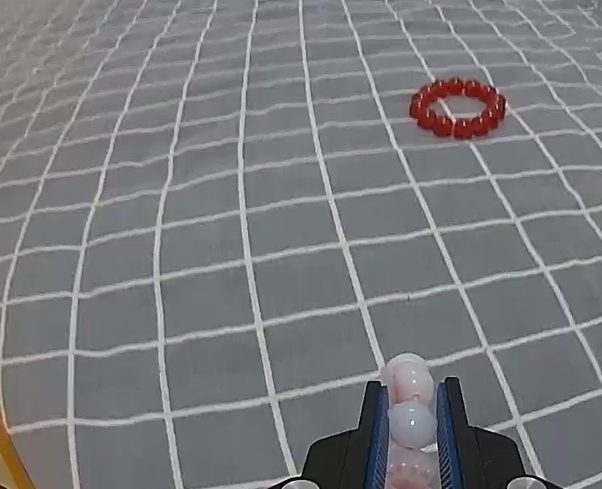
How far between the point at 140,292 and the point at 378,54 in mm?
286

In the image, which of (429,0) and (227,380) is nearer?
(227,380)

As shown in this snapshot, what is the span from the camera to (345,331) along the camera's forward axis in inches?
8.77

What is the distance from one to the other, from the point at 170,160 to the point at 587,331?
268 mm

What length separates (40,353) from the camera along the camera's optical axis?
22.7 centimetres

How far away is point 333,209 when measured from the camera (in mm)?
273

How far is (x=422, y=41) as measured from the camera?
0.425 m

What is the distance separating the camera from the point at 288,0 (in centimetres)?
51.6

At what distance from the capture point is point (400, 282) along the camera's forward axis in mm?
237

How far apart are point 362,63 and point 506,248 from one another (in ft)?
0.729

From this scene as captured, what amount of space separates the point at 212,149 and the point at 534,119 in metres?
0.227

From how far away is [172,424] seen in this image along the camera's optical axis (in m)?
0.204

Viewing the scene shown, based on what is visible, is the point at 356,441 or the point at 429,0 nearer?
the point at 356,441

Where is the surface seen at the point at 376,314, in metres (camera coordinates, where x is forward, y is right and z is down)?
(0.226, 0.034, 0.032)

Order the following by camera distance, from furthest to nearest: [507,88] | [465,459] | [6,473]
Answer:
1. [507,88]
2. [6,473]
3. [465,459]

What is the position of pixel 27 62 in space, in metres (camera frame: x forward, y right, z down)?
(0.494, -0.329, -0.210)

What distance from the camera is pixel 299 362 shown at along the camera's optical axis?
0.708ft
